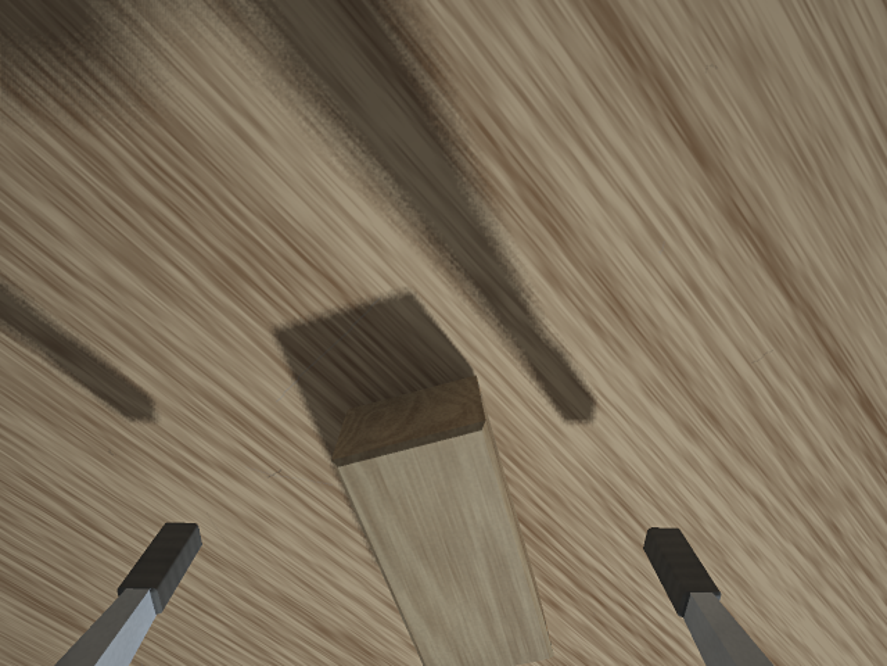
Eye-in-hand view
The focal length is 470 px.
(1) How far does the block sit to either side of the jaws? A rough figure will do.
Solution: Right 4mm
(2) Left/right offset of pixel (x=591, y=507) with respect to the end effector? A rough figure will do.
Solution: Right 47mm
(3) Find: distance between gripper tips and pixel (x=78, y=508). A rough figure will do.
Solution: Approx. 99mm
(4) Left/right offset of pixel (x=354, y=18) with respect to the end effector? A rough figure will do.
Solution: Left 13mm
